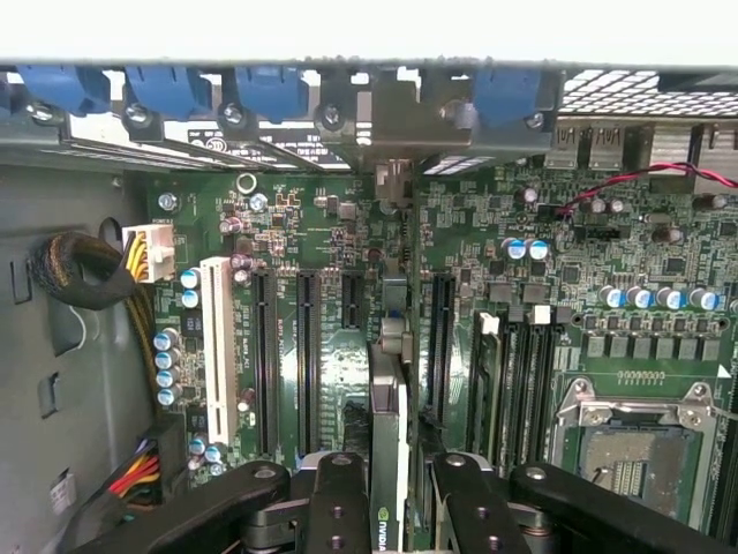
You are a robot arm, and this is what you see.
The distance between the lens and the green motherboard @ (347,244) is 8 in.
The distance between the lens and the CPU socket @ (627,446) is 9 in.
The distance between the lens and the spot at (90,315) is 7 in.
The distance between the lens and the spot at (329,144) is 4 in.
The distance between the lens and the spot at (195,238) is 8 in.
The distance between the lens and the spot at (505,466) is 9 in.
